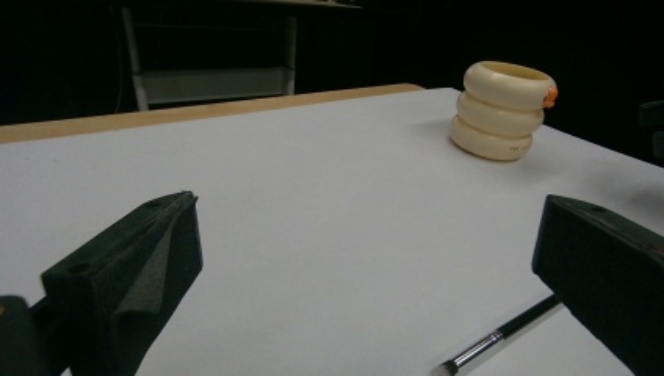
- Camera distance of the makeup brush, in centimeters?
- 19.1 cm.
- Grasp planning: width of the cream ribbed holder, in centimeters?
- 9.6 cm.
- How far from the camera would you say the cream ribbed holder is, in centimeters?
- 37.0 cm.
